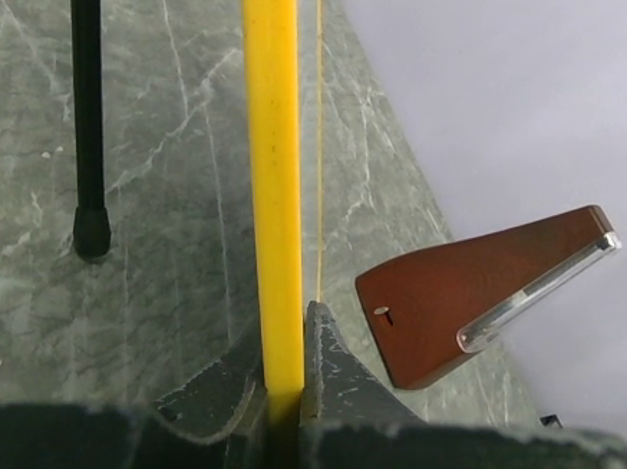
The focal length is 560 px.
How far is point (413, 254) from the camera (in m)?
0.473
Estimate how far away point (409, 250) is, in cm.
61.5
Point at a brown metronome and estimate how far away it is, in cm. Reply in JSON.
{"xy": [436, 301], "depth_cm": 45.1}
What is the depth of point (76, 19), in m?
0.249
